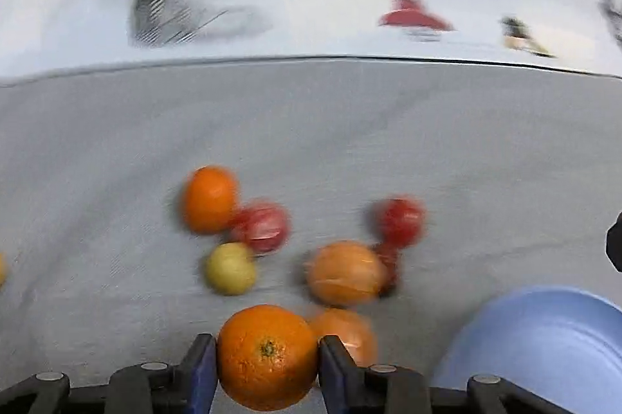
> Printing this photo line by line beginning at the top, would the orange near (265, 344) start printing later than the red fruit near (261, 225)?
yes
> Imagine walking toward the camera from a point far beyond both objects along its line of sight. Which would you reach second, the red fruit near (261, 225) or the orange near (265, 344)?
the orange
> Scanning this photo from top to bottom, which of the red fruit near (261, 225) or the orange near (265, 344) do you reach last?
the orange
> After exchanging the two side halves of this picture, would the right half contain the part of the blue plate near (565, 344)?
no
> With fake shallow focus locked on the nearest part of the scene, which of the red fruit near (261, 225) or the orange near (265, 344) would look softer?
the red fruit
